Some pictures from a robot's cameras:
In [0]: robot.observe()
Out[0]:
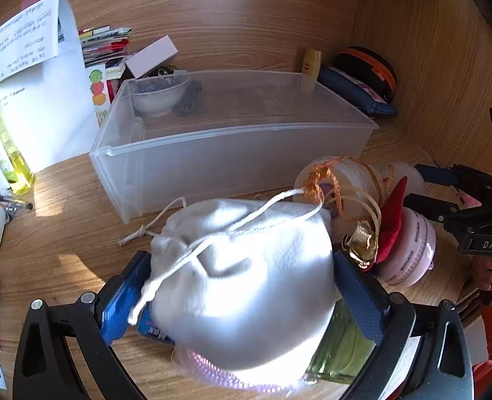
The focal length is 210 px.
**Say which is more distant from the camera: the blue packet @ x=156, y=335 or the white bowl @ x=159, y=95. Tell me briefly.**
Looks like the white bowl.

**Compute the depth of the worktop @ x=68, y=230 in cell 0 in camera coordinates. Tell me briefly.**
5.9 inches or so.

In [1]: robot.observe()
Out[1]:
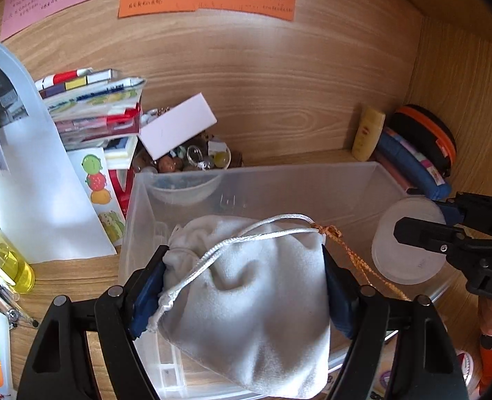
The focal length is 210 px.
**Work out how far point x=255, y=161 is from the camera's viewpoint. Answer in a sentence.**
Point x=255, y=161 sits about 12.7 inches away.

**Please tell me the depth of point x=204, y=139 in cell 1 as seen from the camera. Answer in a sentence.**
It's 9.0 inches away.

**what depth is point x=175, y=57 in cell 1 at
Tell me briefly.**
7.6 inches.

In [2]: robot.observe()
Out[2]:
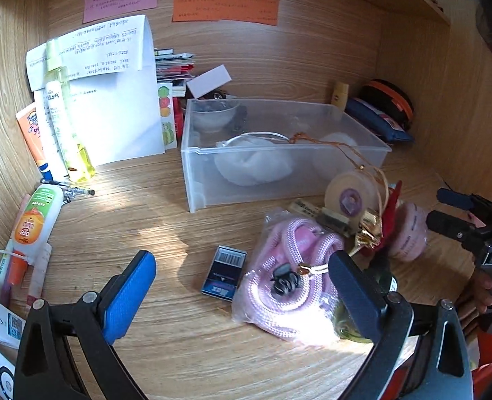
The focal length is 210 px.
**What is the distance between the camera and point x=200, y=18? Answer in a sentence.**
It's about 11.0 inches away.

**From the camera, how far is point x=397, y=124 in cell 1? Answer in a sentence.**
I'd say 12.6 inches.

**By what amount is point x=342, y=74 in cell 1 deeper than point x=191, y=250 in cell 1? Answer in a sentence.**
I'd say 7.0 inches.

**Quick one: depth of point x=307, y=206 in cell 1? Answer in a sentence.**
That's 9.3 inches.

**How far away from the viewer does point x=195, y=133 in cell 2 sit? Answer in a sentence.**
Point x=195, y=133 in cell 2 sits about 12.7 inches away.

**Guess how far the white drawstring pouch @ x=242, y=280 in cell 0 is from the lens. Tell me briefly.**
Maybe 3.4 inches.

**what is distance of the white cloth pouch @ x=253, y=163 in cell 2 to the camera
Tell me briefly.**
Roughly 8.2 inches from the viewpoint.

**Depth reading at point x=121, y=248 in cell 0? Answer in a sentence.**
Its depth is about 5.9 inches.

